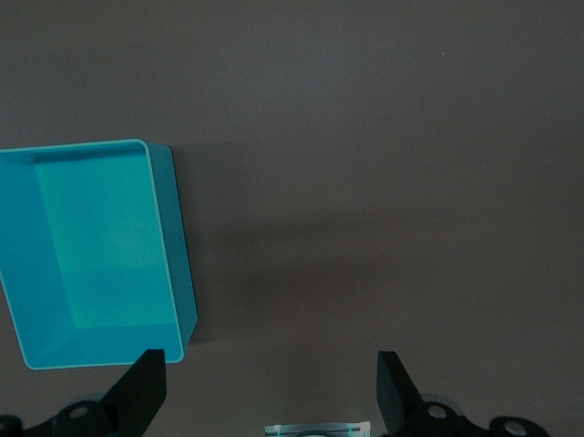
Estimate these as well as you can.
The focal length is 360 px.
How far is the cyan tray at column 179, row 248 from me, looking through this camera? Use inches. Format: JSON {"result_in": 21.4}
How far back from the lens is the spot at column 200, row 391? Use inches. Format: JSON {"result_in": 25.6}
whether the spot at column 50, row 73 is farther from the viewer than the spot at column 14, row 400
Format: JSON {"result": false}
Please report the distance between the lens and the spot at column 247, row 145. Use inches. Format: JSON {"result_in": 21.5}
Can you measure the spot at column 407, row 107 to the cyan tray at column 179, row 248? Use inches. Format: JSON {"result_in": 15.7}
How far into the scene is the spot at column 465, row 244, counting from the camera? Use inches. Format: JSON {"result_in": 22.4}
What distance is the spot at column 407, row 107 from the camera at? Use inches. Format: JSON {"result_in": 20.7}
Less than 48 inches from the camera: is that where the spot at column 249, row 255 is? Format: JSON {"result": true}
